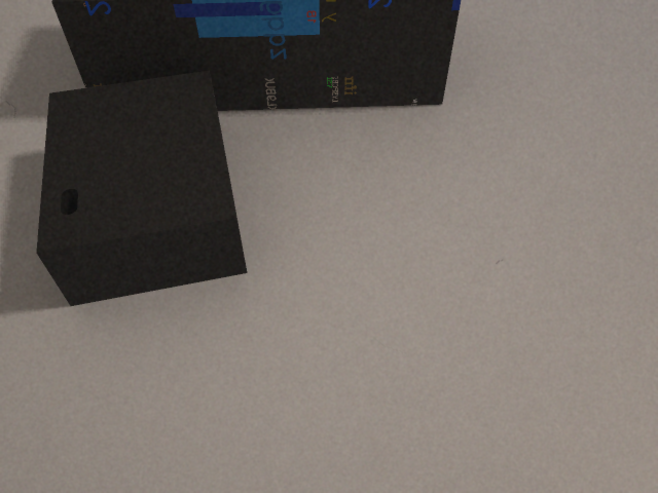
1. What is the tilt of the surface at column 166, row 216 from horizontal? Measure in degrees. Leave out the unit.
0
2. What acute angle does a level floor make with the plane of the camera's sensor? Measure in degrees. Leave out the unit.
38
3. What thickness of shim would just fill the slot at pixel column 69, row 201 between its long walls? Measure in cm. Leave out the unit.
0.6
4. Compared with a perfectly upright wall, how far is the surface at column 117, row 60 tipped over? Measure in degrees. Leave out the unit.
0
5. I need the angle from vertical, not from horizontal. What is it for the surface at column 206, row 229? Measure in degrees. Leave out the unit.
0
